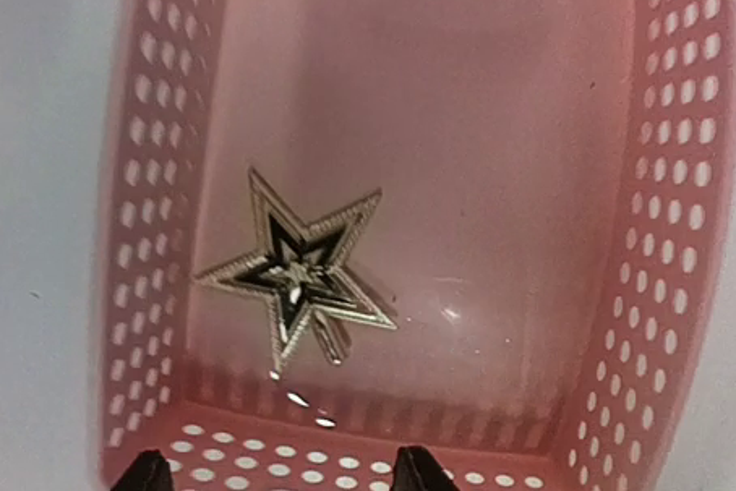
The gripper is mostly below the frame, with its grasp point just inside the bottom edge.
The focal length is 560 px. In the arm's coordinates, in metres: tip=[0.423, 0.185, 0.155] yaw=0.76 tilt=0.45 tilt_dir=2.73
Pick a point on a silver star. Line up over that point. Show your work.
Silver star: at (295, 269)
Where the gripper would land: (348, 292)
Gap right in the picture ≈ -0.024 m
Gap up in the picture ≈ 0.010 m
Picture right, in the arm's axes = (cos(yaw), sin(yaw)) = (cos(0.76), sin(0.76)) = (0.725, 0.689)
Picture up, in the arm's axes = (-sin(yaw), cos(yaw)) = (-0.689, 0.725)
Move = gap right * picture right + gap up * picture up = -0.024 * (0.725, 0.689) + 0.010 * (-0.689, 0.725) = (-0.024, -0.009) m
Goal = tip + move = (0.423, 0.185) + (-0.024, -0.009) = (0.399, 0.176) m
Distance to move = sqrt((-0.024)^2 + (-0.009)^2) = 0.026 m
Already lined up (within 0.02 m)? 0.026 >= 0.02, so no
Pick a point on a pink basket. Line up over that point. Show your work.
Pink basket: at (469, 21)
Where the gripper would land: (348, 292)
Gap right in the picture ≈ 0.056 m
Gap up in the picture ≈ 0.120 m
Picture right, in the arm's axes = (cos(yaw), sin(yaw)) = (cos(0.76), sin(0.76)) = (0.725, 0.689)
Picture up, in the arm's axes = (-sin(yaw), cos(yaw)) = (-0.689, 0.725)
Move = gap right * picture right + gap up * picture up = 0.056 * (0.725, 0.689) + 0.120 * (-0.689, 0.725) = (-0.042, 0.126) m
Goal = tip + move = (0.423, 0.185) + (-0.042, 0.126) = (0.381, 0.311) m
Distance to move = sqrt((-0.042)^2 + 0.126^2) = 0.133 m
Already lined up (within 0.02 m)? 0.133 >= 0.02, so no
